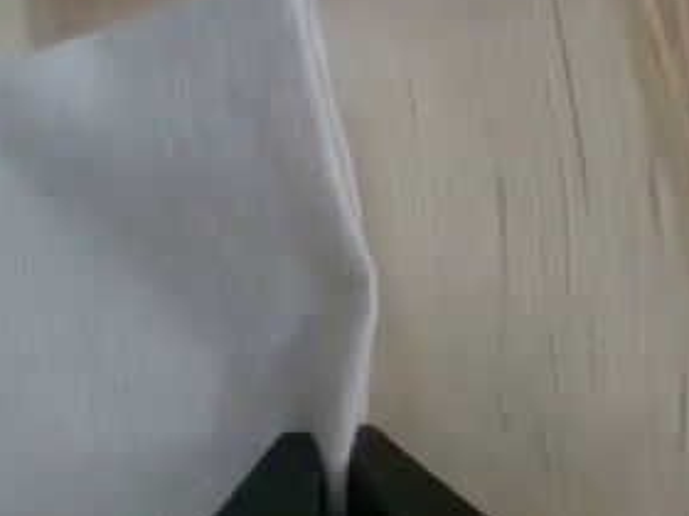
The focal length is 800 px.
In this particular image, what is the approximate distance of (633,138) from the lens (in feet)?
0.315

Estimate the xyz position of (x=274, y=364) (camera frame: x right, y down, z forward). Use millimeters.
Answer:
(-9, 14, 104)

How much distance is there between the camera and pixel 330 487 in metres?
0.089

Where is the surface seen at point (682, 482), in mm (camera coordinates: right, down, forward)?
(37, 25, 90)

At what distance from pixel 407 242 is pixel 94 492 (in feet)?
0.175

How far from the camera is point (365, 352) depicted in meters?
0.100

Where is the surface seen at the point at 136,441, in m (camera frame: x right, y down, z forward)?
(-0.028, 0.025, 0.104)

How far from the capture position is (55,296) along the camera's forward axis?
10.8 cm

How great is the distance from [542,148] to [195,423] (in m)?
0.055

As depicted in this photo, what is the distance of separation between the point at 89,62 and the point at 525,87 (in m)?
0.057

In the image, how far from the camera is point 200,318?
10.7 centimetres

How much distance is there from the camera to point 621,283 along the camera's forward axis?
0.094 meters

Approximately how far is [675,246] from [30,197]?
8.2 cm

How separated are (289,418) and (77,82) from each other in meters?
0.054

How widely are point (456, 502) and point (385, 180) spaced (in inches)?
1.55

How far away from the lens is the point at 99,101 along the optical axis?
10.8 cm

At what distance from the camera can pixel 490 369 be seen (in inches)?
3.70

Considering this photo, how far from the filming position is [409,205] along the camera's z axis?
0.098m
